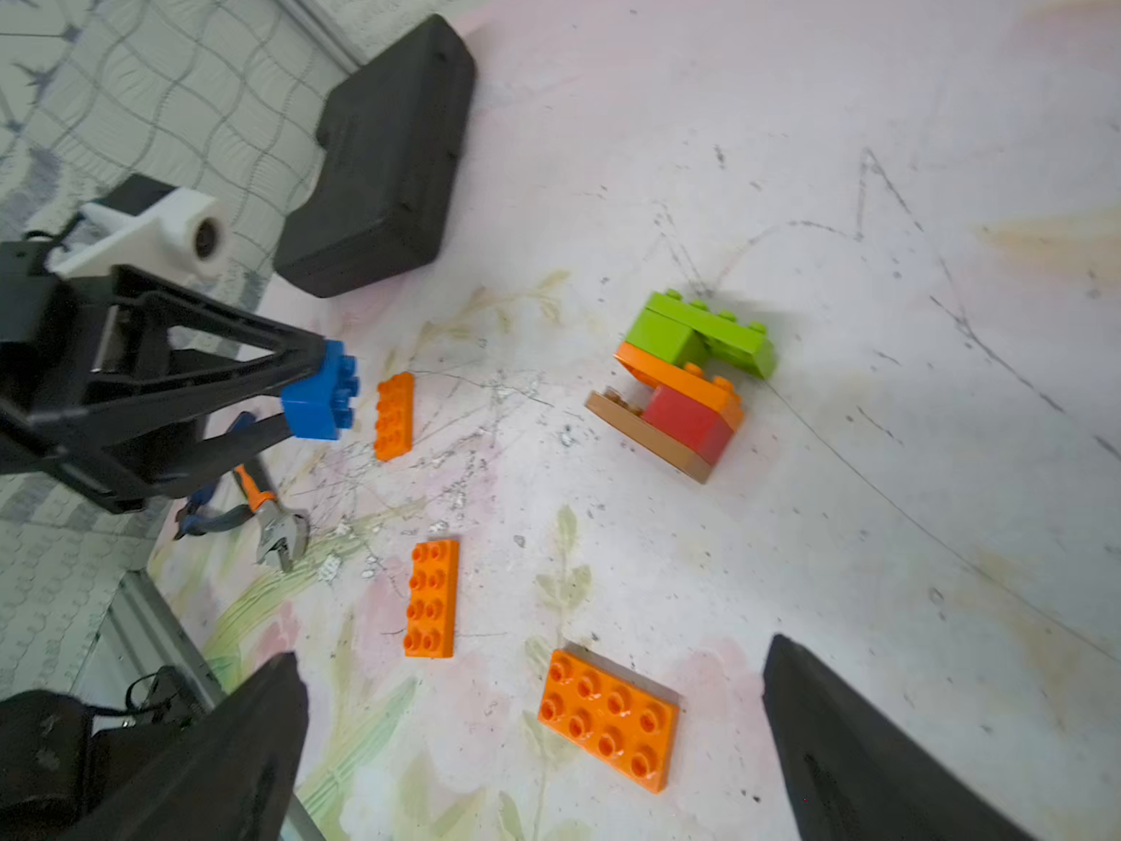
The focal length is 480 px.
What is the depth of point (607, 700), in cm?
22.0
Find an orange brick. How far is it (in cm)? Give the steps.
Location: (610, 718)
Opposite edges: (544, 690), (673, 751)
Span in pixels = √((673 - 544)² + (751 - 690)²) = 143 px
True span ≈ 6.4 cm
Distance from the camera = focal length · true span / span in pixels = 480 · 6.4 / 143 = 21.5 cm
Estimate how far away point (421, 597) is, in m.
0.308
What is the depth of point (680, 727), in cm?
21.3
